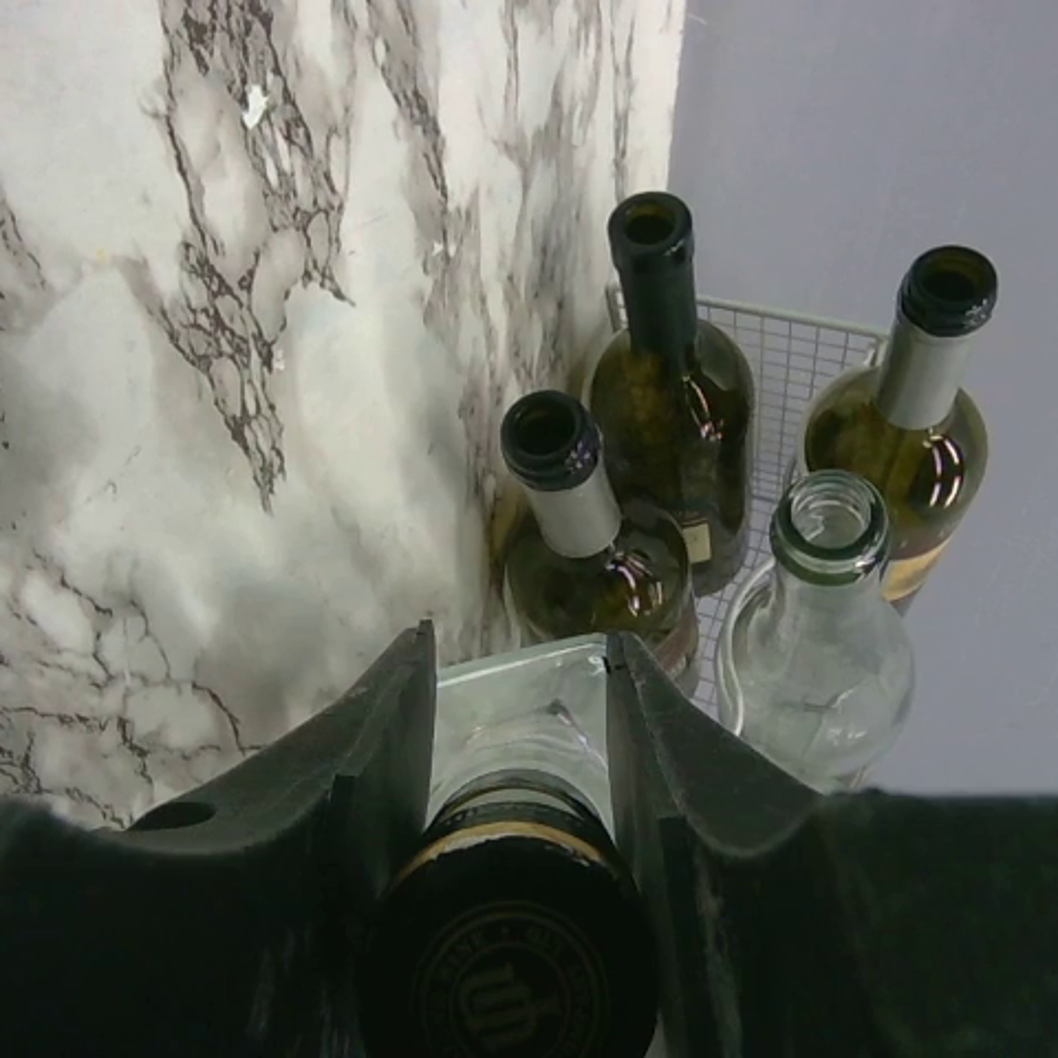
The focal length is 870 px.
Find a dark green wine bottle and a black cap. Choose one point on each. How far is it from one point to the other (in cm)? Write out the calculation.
Dark green wine bottle: at (594, 563), depth ≈ 32.0 cm
Black cap: at (951, 281), depth ≈ 26.9 cm
Gap across the image ≈ 14.2 cm
Depth gap = 32.0 - 26.9 = 5.1 cm
Distance = √(gap across the image² + depth gap²) = √(14.2² + 5.1²) = 15.1 cm
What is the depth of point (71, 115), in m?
0.140
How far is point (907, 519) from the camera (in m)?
0.355
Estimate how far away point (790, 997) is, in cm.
3.7
